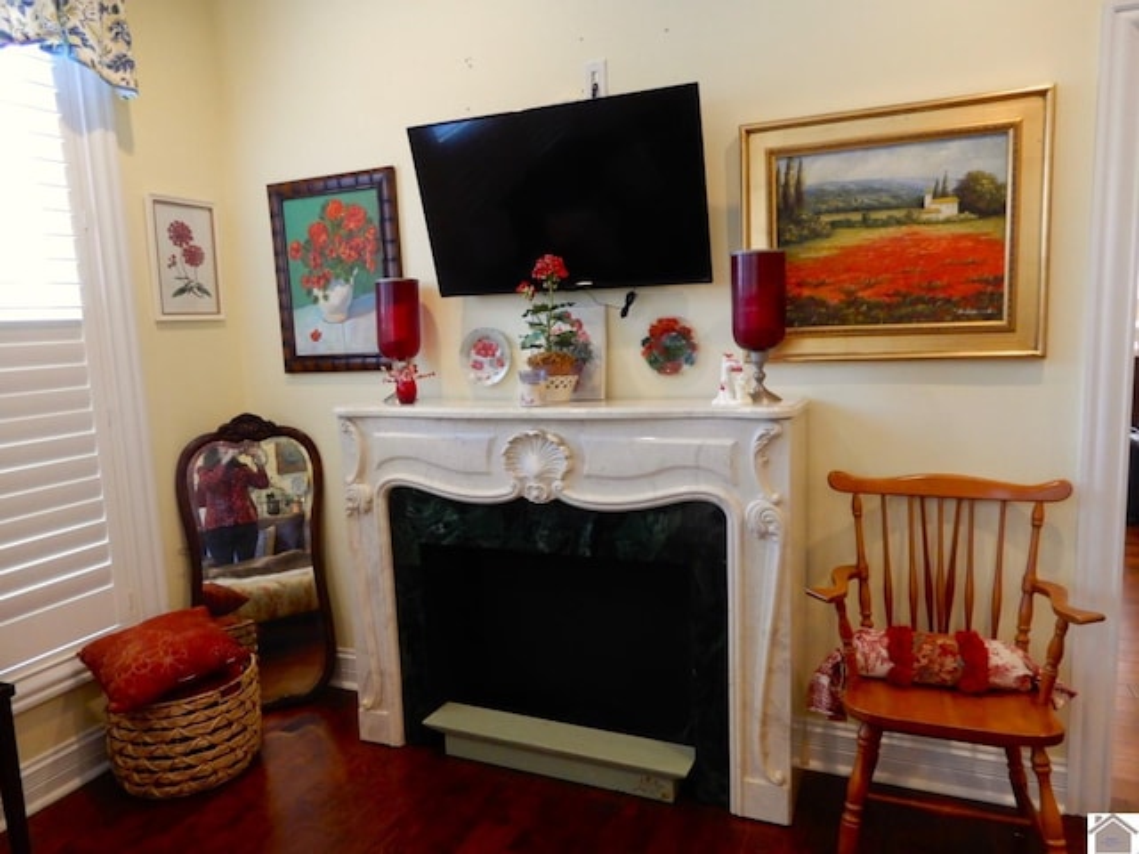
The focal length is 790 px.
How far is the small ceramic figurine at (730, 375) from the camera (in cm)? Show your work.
Opposite edges: (737, 354), (728, 404)
Physical size ≈ 14.0 cm
Size in pixels = √((737 − 728)² + (404 − 354)²) = 51 px
Distance = focal length × physical size / size in pixels = 790 × 14.0 / 51 = 216.9 cm
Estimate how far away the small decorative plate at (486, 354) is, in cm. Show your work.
Opposite edges: (486, 328), (486, 387)
Physical size ≈ 19.7 cm
Size in pixels = 387 − 328 = 59 px
Distance = focal length × physical size / size in pixels = 790 × 19.7 / 59 = 263.8 cm
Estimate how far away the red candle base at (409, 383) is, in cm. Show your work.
Opposite edges: (417, 364), (394, 398)
Physical size ≈ 13.1 cm
Size in pixels = √((417 − 394)² + (398 − 364)²) = 41 px
Distance = focal length × physical size / size in pixels = 790 × 13.1 / 41 = 252.4 cm
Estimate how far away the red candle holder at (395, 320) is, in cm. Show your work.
Opposite edges: (398, 277), (398, 362)
Physical size ≈ 27.3 cm
Size in pixels = 362 − 277 = 85 px
Distance = focal length × physical size / size in pixels = 790 × 27.3 / 85 = 253.7 cm
